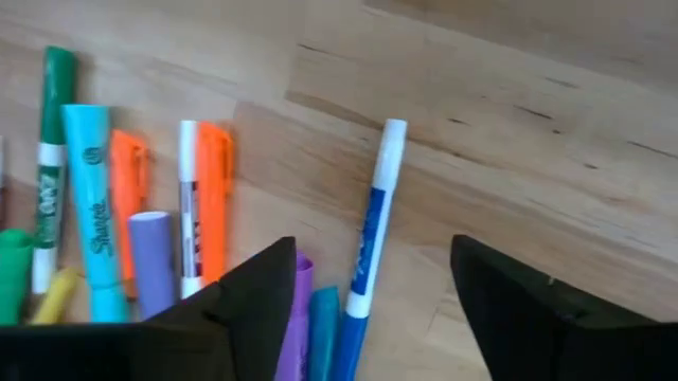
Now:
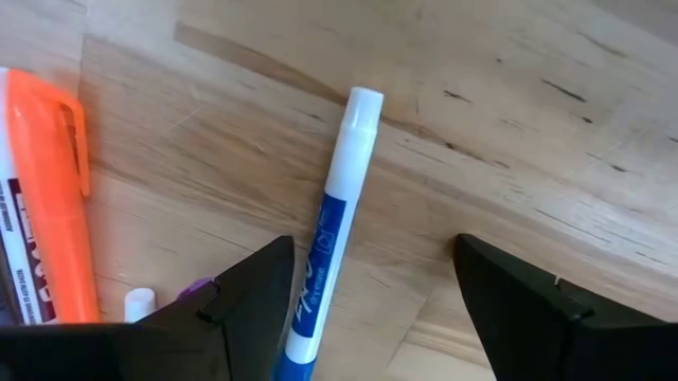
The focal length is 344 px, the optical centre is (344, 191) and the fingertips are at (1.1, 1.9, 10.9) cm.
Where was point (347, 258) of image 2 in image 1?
[388, 236]
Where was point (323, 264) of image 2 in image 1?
[371, 236]
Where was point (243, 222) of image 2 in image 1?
[318, 211]
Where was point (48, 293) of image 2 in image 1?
[199, 257]
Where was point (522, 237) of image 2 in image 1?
[520, 221]
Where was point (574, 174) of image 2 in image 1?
[555, 171]
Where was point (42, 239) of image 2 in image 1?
[202, 221]
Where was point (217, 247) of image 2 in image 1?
[300, 228]
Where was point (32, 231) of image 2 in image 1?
[198, 214]
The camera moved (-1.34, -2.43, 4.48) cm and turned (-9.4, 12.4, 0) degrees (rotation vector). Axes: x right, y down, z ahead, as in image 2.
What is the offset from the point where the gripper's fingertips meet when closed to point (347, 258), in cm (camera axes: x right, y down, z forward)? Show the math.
Match in image 1: (388, 236)
Lens distortion: small
With the camera's turn undone = (388, 236) rotated by (9.4, -12.4, 0) degrees = (313, 179)
Parallax in y = 179 - 258 = -79 px
Pixels from centre = 179 - 191 = -12 px
Depth = (focal length * move down - pixels from centre * move ahead) / parallax = (344 * (-2.43) - (-12) * 4.48) / (-79) = (-835.92 - (-53.76)) / (-79) = -782.16 / (-79) = 9.9 cm
Right of the camera = (x - centre x) * depth / focal length = (347 - 344) * 9.9 / 344 = 0.1 cm
Down from the camera = (y - centre y) * depth / focal length = (258 - 191) * 9.9 / 344 = 1.9 cm
From the fingertips = (right, down, depth) - fingertips = (0.1, 1.9, 9.9) - (1.1, 1.9, 10.9) = (-1.0, 0.0, -1.0) cm
Between the fingers? yes
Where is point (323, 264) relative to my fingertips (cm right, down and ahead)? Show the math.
Match in image 1: (371, 236)
Lens distortion: small
With the camera's turn undone = (371, 236) rotated by (9.4, -12.4, 0) degrees = (296, 179)
Parallax in y = 179 - 264 = -85 px
Pixels from centre = 179 - 191 = -12 px
Depth = (focal length * move down - pixels from centre * move ahead) / parallax = (344 * (-2.43) - (-12) * 4.48) / (-85) = (-835.92 - (-53.76)) / (-85) = -782.16 / (-85) = 9.2 cm
Right of the camera = (x - centre x) * depth / focal length = (323 - 344) * 9.2 / 344 = -0.6 cm
Down from the camera = (y - centre y) * depth / focal length = (264 - 191) * 9.2 / 344 = 2.0 cm
From the fingertips = (right, down, depth) - fingertips = (-0.6, 2.0, 9.2) - (1.1, 1.9, 10.9) = (-1.7, 0.1, -1.7) cm
Between the fingers? yes
